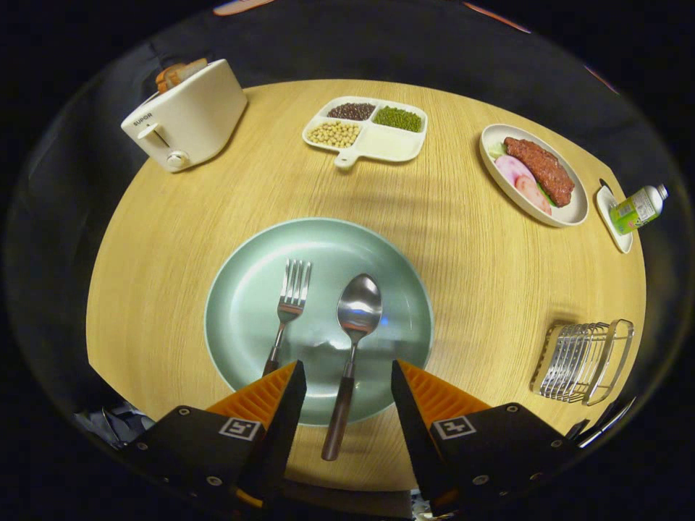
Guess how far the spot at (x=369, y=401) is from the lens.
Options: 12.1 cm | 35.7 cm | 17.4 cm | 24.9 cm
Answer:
17.4 cm
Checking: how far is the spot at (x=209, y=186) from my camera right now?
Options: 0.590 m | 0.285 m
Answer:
0.285 m
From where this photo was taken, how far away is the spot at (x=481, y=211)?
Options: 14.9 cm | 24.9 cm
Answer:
24.9 cm
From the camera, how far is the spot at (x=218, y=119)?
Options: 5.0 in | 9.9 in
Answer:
9.9 in
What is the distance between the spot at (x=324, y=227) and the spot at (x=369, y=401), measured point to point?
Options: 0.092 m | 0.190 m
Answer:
0.190 m
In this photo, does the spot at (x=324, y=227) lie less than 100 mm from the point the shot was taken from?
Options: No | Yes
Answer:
No
